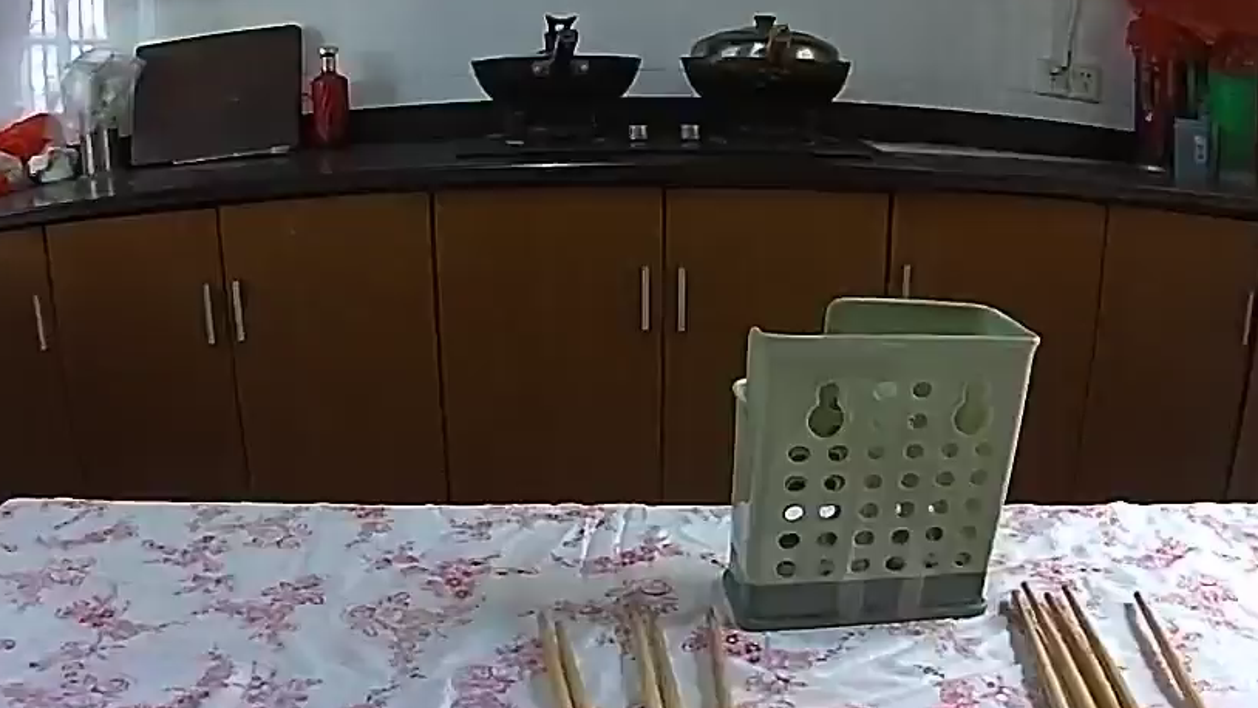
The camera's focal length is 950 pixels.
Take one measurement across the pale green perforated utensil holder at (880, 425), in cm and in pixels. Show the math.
True size ≈ 15.2 cm
Edge pixels: (869, 622), (891, 299)
Size in pixels = √((891 - 869)² + (622 - 299)²) = 324 px
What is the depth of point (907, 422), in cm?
39.3
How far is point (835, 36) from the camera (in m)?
1.846
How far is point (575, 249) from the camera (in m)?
1.492
